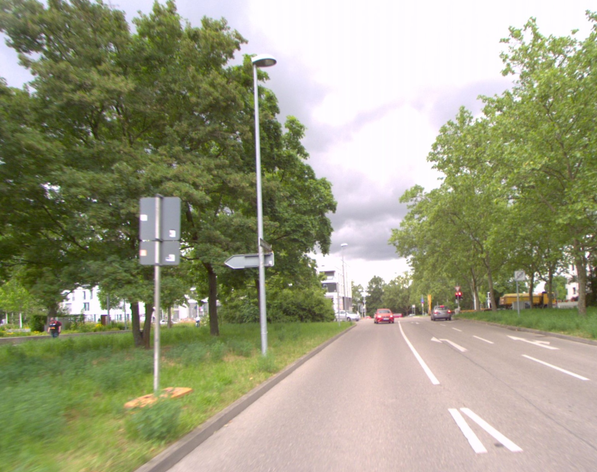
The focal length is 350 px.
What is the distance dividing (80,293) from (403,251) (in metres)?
31.4

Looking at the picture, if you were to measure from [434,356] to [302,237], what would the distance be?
7.89 m

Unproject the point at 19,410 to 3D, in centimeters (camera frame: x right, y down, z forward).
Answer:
(-299, 194, 431)

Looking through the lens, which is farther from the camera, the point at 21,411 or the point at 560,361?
the point at 560,361

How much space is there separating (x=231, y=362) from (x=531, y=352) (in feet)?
28.9

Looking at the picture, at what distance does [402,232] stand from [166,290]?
1151 inches

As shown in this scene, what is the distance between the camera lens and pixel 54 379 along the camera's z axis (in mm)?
8578

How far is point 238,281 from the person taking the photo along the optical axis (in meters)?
14.3

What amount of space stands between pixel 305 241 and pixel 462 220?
13.4 m

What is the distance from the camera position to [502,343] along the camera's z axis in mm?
11249

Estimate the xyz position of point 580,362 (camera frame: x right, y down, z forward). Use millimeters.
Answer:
(6906, 2978, 7074)

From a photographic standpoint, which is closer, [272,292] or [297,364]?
[297,364]

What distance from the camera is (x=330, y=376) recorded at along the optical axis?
25.0ft

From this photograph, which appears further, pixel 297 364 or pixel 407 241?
pixel 407 241

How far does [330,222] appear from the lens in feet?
59.6

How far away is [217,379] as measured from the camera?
6.90 meters

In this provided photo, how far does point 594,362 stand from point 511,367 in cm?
231

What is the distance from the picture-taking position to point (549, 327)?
40.4 ft

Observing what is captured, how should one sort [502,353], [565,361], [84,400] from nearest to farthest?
1. [84,400]
2. [565,361]
3. [502,353]

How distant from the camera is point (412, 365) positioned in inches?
320

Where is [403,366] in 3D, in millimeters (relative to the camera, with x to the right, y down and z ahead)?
(2616, 3225, 8132)

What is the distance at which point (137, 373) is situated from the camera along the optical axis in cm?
741

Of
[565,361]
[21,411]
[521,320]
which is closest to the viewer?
[21,411]
